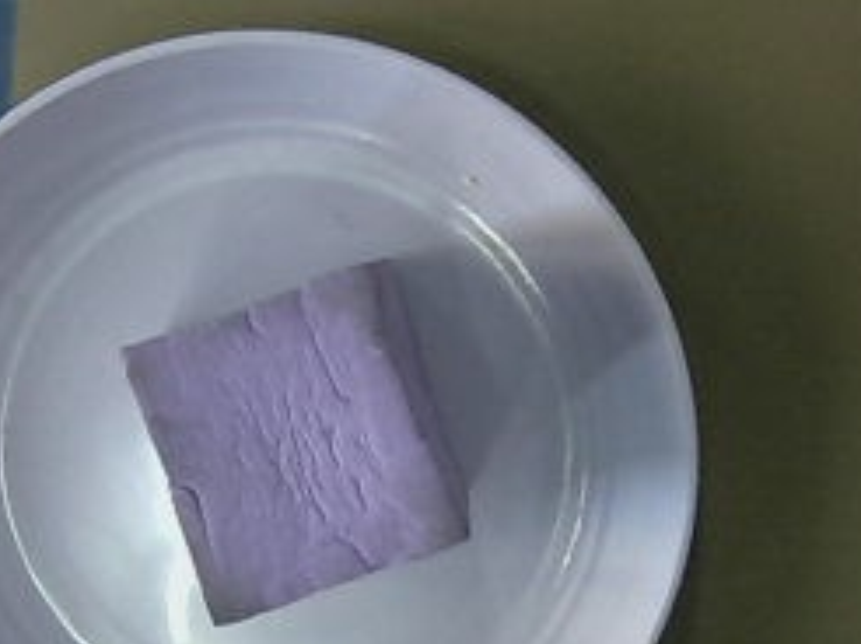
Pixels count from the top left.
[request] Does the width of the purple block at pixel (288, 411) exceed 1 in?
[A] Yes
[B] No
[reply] [A] Yes
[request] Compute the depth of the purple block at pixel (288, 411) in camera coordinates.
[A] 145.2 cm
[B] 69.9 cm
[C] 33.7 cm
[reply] [C] 33.7 cm
